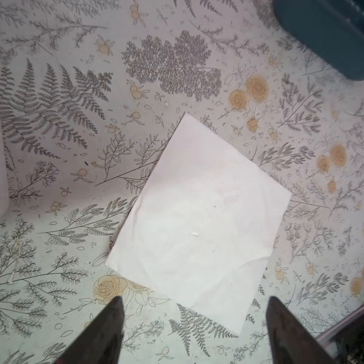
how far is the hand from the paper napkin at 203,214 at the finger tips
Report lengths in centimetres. 17.1 cm
